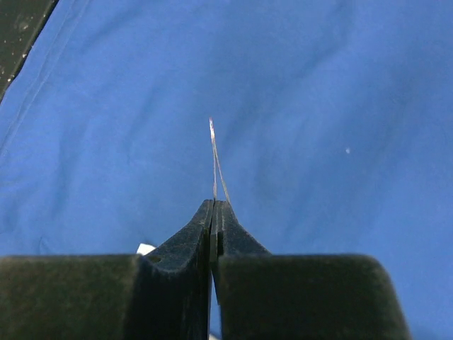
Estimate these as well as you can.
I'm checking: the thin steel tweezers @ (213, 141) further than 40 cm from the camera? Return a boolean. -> false
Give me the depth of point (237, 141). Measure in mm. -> I'd say 234 mm.
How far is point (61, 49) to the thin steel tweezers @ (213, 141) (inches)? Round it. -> ~6 in
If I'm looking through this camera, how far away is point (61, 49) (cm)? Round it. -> 24 cm, roughly.
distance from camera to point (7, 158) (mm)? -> 234 mm or so.
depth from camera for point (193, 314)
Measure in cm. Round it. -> Point (193, 314) sits about 6 cm away.
